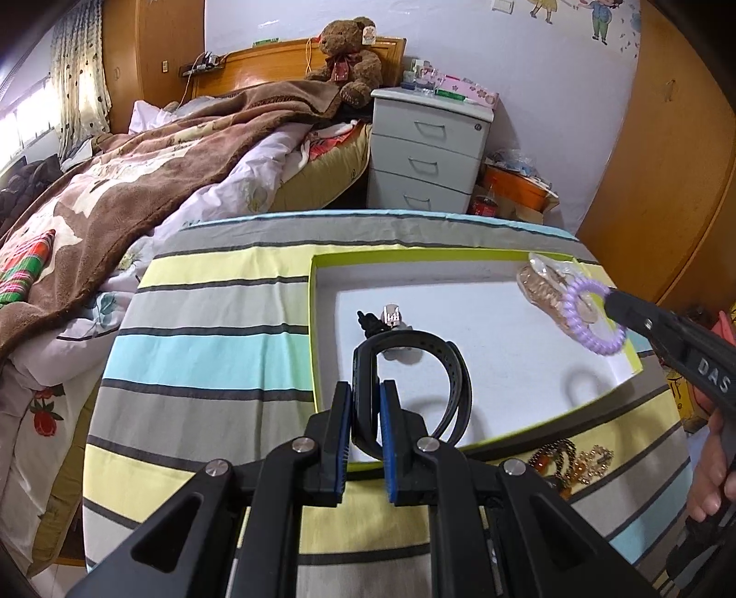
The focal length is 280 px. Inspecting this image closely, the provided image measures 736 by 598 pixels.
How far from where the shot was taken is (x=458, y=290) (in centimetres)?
23.7

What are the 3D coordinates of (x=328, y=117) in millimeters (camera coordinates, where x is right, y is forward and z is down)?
(-119, 777, -672)

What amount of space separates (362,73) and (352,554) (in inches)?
46.73

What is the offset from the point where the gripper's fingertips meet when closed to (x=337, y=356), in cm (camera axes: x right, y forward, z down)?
(-1.8, 5.9, -0.8)

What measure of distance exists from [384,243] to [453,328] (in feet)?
0.374

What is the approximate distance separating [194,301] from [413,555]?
0.248m

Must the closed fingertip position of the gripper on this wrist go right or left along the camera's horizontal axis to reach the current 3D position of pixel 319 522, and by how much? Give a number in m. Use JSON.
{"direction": "left", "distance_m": 0.024}

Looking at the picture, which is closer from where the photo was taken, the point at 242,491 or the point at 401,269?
the point at 242,491

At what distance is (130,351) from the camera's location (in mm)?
175

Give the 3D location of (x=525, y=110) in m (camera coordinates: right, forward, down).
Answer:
(0.718, 0.854, -0.918)

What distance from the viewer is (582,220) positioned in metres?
1.077

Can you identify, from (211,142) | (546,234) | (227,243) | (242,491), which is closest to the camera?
(242,491)

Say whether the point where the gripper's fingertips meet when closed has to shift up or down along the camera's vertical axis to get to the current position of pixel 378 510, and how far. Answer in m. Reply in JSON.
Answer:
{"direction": "down", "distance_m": 0.073}

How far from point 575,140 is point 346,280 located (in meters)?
1.394

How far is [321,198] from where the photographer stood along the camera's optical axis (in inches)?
31.08

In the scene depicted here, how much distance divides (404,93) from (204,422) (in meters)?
1.034

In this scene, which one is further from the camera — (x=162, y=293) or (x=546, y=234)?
(x=546, y=234)

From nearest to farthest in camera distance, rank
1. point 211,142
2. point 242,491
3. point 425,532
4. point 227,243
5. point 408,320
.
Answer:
point 242,491, point 425,532, point 408,320, point 227,243, point 211,142

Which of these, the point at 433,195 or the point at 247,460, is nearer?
the point at 247,460

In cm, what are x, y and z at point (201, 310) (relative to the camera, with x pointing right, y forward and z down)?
(-13.4, 20.7, -0.5)

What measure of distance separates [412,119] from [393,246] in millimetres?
750

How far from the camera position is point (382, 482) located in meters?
0.141

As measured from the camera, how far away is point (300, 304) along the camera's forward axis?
21.7cm

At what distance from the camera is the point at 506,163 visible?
3.287ft

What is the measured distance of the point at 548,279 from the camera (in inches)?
8.17

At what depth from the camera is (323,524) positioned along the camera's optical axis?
0.123 meters

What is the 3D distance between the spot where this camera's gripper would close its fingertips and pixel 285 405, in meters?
0.063
